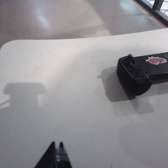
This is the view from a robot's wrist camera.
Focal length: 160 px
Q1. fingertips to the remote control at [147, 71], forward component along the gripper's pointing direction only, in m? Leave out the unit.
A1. 0.275

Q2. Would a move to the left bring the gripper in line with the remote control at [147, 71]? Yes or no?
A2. No.

